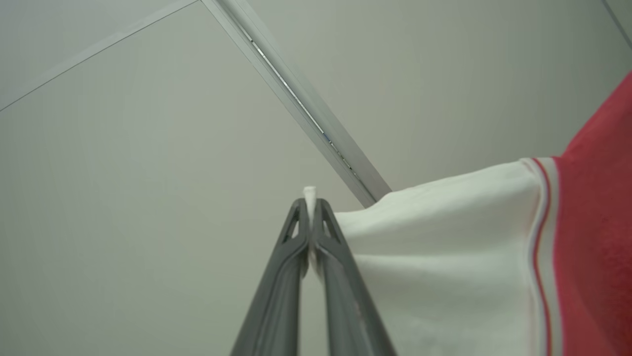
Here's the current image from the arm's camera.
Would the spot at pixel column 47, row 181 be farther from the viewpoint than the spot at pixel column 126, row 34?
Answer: Nope.
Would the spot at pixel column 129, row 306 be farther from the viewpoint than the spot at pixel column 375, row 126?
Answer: Nope.
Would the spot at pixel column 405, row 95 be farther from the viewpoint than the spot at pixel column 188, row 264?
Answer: Yep.
